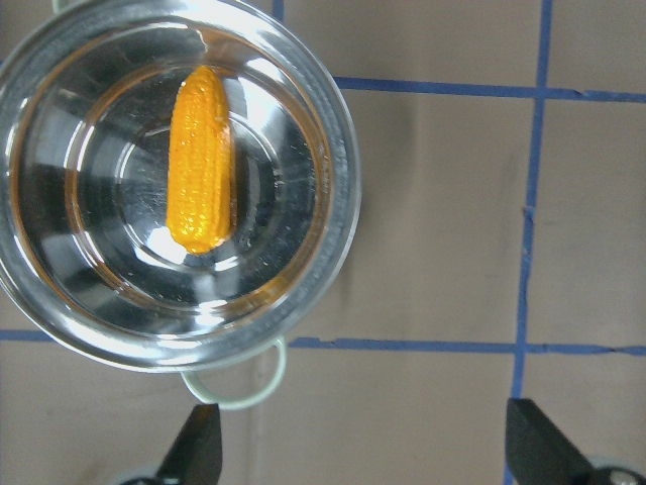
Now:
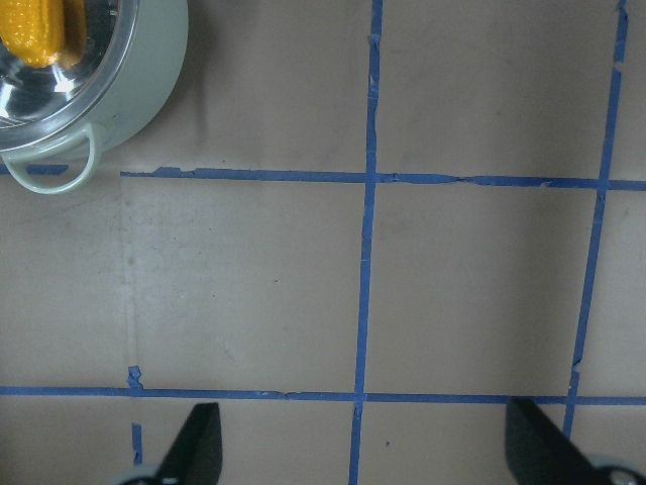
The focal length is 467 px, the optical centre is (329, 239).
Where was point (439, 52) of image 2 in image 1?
[593, 223]
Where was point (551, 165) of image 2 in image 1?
out of view
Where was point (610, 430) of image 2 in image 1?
out of view
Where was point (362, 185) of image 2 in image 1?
[511, 356]
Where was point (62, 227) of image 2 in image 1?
[186, 400]
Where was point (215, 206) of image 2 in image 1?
[355, 378]
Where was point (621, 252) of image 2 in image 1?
out of view
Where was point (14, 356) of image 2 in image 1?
out of view
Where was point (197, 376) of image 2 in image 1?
out of view
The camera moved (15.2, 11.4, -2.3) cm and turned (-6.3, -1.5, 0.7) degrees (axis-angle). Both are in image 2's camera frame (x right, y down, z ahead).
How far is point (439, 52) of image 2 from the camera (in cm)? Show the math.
Match in image 1: (593, 223)
Lens distortion: small
Without the rotation = (593, 223) rotated by (6.3, 1.5, -0.7) degrees = (612, 167)
Shift in x = 612 - 439 = 173 px
Pixels from centre = 612 - 329 = 283 px
Depth = (focal length * move right - pixels from centre * move ahead) / shift = (467 * 15.2 - 283 * (-2.3)) / 173 = (7098.4 - (-650.9)) / 173 = 7749.3 / 173 = 44.8 cm
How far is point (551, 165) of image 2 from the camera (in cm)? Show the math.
Match in image 1: out of view, so can't triangulate
Depth by eye ~ 46.7 cm
